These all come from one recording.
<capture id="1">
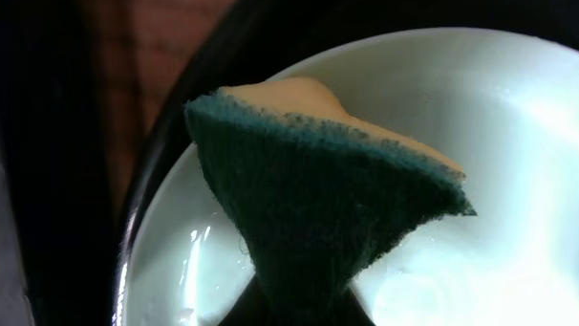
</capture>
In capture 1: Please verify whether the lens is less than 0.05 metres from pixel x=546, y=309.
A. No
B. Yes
A. No
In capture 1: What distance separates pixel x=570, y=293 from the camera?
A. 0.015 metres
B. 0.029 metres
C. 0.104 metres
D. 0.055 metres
C. 0.104 metres
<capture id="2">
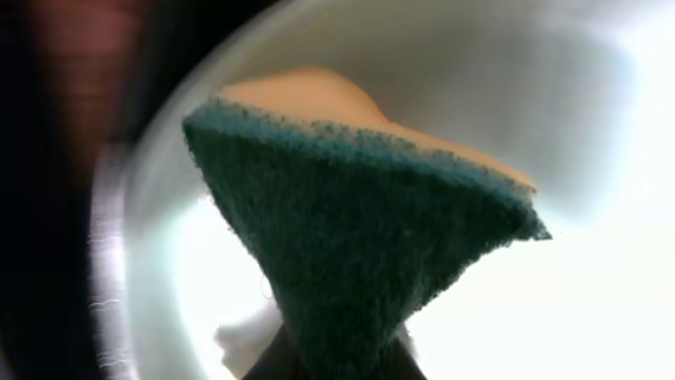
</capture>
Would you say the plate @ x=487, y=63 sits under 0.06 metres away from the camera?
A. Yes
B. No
B. No
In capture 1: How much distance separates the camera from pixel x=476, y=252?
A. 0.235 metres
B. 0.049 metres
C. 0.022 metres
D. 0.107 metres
D. 0.107 metres
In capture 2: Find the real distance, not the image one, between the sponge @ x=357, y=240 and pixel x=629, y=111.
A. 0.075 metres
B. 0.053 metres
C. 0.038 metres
A. 0.075 metres
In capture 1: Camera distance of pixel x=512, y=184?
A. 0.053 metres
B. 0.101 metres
B. 0.101 metres
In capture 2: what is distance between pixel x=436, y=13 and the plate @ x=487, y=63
0.017 metres
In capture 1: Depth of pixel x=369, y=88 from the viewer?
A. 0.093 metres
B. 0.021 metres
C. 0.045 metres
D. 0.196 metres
A. 0.093 metres
